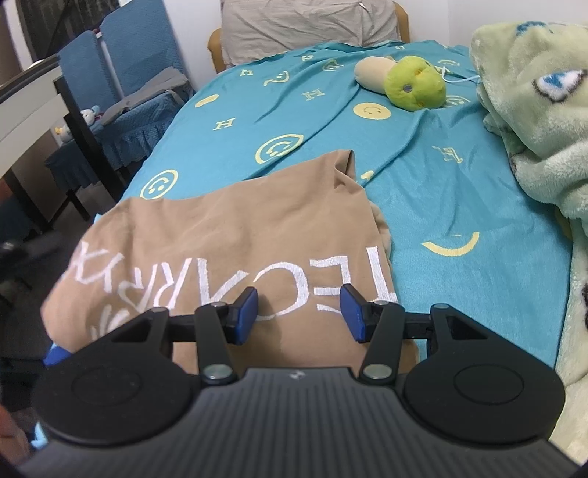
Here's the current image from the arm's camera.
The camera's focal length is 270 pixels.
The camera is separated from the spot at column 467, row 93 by 44.9 centimeters.
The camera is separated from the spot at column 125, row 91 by 105.0 centimeters.
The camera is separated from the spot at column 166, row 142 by 52.8 centimeters.
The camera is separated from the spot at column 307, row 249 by 17.1 centimeters.
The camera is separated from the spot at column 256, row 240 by 18.3 centimeters.
